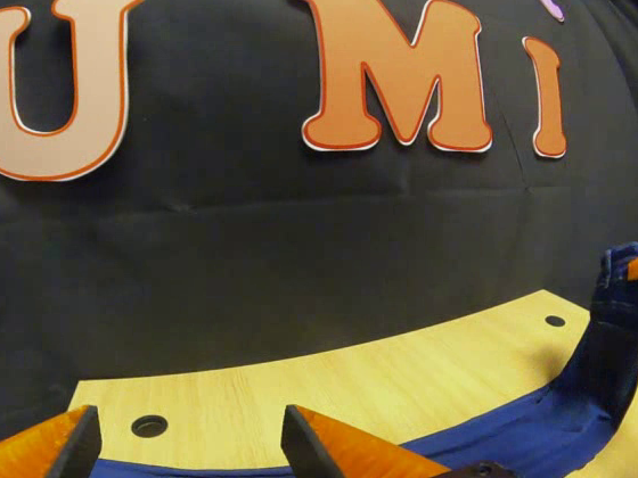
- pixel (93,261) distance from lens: 219 millimeters
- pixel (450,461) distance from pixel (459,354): 142 millimeters
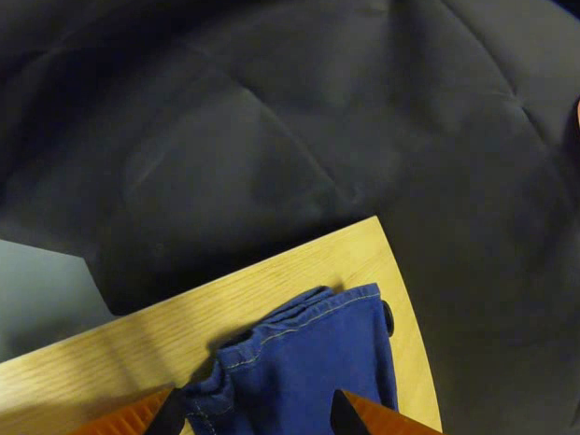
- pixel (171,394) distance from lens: 103 millimeters
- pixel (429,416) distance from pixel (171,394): 246 millimeters
